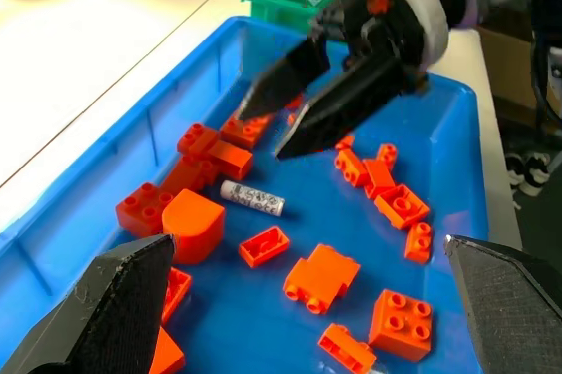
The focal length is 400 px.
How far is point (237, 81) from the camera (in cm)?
37.5
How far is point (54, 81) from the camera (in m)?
0.339
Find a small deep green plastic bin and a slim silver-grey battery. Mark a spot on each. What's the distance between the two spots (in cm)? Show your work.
Small deep green plastic bin: pixel (278, 3), depth ≈ 35.2 cm
Slim silver-grey battery: pixel (233, 191), depth ≈ 26.2 cm
Difference in the image plane ≈ 17.9 cm
Depth difference = 35.2 − 26.2 = 9.0 cm
Total distance = √(difference in the image plane² + depth difference²) = √(17.9² + 9.0²) = 20.0 cm
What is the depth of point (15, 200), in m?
0.249
